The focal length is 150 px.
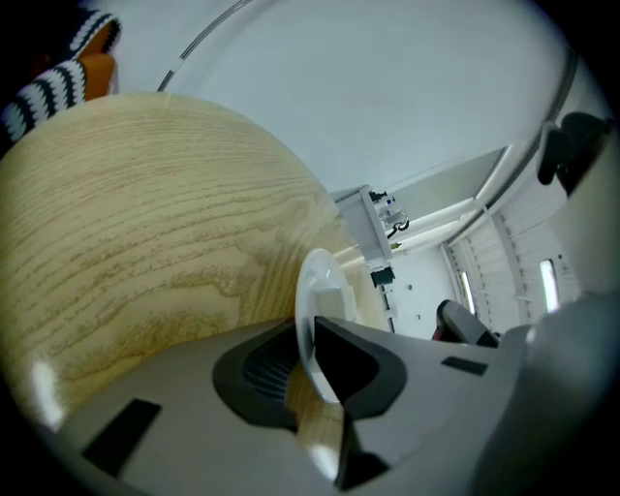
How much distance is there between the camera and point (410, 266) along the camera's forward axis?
12.780 ft

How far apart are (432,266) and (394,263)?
3.829 ft

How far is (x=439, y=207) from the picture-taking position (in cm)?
167.1

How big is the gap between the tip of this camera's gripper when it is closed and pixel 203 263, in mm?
90

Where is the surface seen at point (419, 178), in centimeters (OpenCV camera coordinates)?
(78.6, -49.8, 86.6)

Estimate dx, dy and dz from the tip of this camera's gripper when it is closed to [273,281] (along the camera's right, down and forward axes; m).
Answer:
(-0.039, -0.026, 0.003)

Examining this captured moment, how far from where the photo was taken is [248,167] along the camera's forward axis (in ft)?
0.449

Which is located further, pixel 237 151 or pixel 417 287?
pixel 417 287

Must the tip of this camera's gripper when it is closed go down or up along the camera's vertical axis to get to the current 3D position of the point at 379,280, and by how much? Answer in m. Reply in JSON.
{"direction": "down", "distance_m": 0.407}

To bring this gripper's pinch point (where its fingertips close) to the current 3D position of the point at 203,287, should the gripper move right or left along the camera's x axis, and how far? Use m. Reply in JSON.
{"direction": "left", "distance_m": 0.066}

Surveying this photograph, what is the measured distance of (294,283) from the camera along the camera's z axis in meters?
0.140

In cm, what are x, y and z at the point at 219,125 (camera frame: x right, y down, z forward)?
(-10.1, -13.2, 11.5)

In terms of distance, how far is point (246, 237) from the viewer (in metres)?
0.106

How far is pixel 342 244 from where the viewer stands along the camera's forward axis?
303 millimetres

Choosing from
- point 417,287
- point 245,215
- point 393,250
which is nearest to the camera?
point 245,215

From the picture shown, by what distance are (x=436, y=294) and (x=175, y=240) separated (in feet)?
16.878

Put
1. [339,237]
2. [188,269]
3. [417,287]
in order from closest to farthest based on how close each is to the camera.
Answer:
[188,269]
[339,237]
[417,287]

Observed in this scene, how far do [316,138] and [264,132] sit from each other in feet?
1.475

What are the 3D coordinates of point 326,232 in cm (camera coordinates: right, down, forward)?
(2.6, -2.4, 25.5)

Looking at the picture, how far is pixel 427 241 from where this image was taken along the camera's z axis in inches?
117.21

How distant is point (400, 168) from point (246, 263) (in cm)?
102.5

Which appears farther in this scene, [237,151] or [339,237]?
[339,237]

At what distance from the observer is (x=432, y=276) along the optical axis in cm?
354.8

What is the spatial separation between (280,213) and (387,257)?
2.499ft

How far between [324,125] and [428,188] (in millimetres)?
1368

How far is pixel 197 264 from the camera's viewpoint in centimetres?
6.8

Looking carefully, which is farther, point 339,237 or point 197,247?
point 339,237
